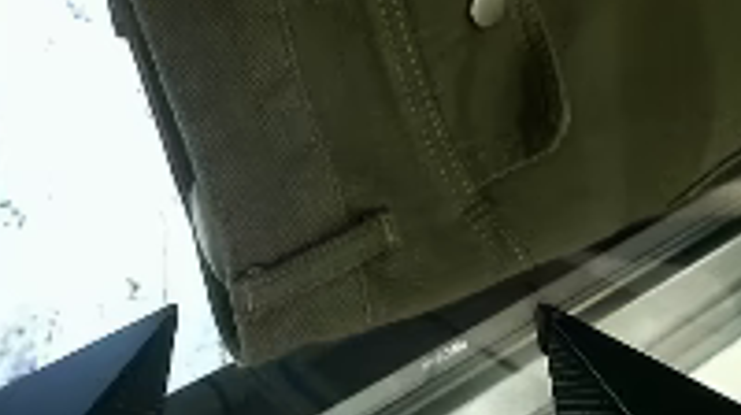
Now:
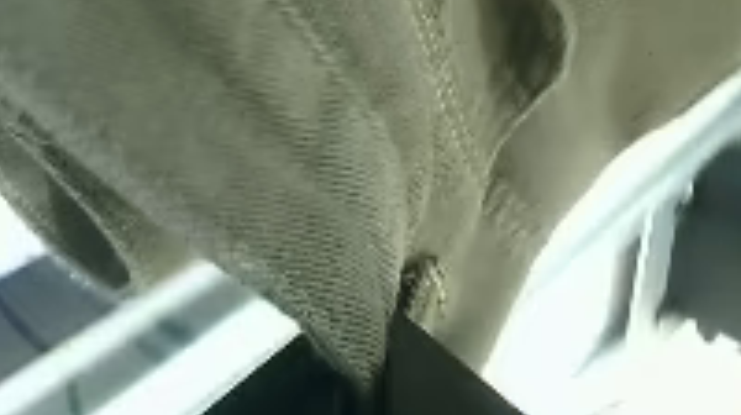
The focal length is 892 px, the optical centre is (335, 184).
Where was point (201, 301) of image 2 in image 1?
[391, 411]
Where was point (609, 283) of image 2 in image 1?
out of view
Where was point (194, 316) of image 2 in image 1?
out of view
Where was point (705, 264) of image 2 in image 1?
out of view
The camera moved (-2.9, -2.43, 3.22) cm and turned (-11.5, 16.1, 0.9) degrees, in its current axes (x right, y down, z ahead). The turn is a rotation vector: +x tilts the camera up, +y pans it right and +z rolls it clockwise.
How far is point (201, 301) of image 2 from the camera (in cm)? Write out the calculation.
Same point in image 1: (391, 411)
Lens distortion: small
Corrected for the turn = (391, 411) rotated by (11.5, -16.1, -0.9) degrees = (141, 230)
Disparity in y = 230 - 301 = -71 px
Pixels from centre = 230 - 184 = 46 px
Depth = (focal length * move down - pixels from centre * move ahead) / disparity = (892 * (-2.43) - 46 * 3.22) / (-71) = (-2167.56 - 148.12) / (-71) = -2315.68 / (-71) = 32.6 cm
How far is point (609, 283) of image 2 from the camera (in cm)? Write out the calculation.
Same point in image 1: out of view, so can't triangulate
Estimated depth ≈ 57.7 cm
